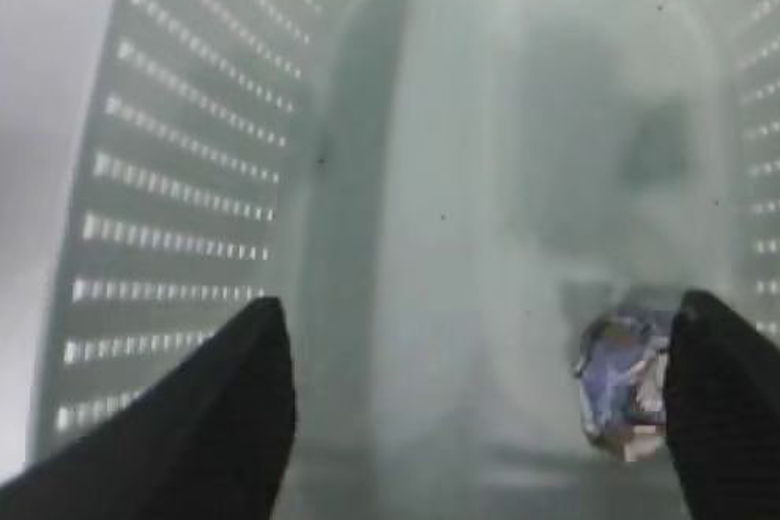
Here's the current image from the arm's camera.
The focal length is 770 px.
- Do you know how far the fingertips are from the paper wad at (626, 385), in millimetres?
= 90
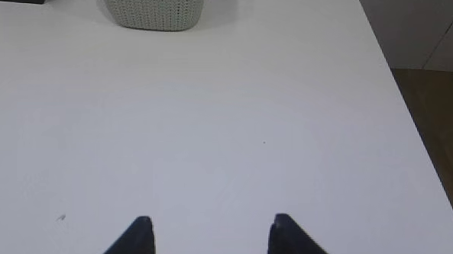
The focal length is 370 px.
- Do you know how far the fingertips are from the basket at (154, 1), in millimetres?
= 435
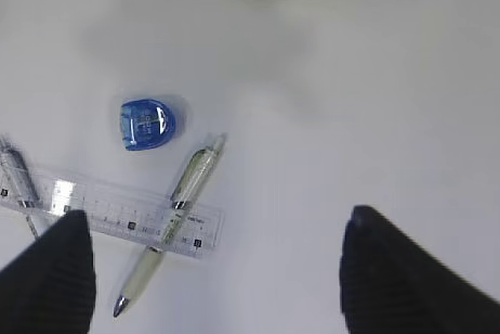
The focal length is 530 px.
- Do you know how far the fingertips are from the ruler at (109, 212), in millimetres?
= 291
